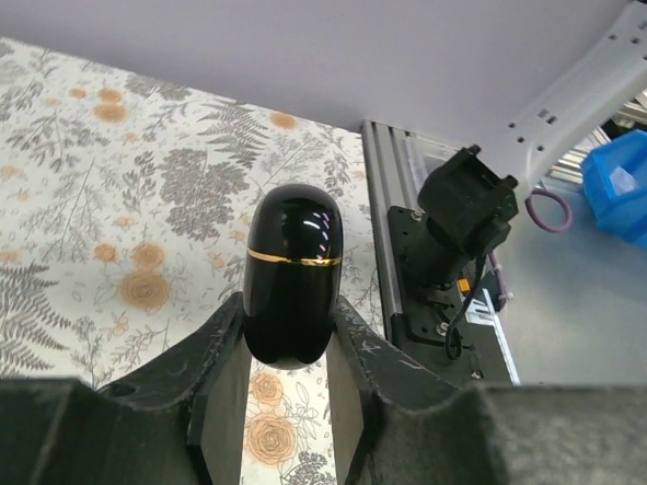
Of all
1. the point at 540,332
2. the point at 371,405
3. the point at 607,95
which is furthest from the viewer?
the point at 540,332

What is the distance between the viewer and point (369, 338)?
0.104 metres

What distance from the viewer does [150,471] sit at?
0.177 ft

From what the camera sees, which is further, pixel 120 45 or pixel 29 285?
pixel 120 45

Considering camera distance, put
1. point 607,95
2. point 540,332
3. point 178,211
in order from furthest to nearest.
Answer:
point 540,332, point 178,211, point 607,95

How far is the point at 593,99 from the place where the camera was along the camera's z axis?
419mm

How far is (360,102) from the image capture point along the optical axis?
745 mm

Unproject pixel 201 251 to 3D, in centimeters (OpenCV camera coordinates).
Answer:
(-12.4, 0.9, 47.2)

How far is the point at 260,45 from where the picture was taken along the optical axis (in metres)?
0.675

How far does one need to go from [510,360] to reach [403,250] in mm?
162

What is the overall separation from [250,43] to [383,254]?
0.367 metres

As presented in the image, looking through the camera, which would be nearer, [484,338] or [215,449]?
[215,449]

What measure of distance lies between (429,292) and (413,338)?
0.063 metres

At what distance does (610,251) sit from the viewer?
0.721m

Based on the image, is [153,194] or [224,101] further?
[224,101]

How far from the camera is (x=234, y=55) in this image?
0.682 metres

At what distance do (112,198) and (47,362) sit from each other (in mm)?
193

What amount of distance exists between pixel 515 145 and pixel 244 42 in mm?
421

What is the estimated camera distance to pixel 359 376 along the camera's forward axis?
8.3 cm

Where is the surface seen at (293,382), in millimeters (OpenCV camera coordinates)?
(-26, 121, 405)

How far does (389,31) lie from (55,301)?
55.2 cm

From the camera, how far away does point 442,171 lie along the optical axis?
45.8 centimetres

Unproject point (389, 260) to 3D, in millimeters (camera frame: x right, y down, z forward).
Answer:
(74, 20, 544)
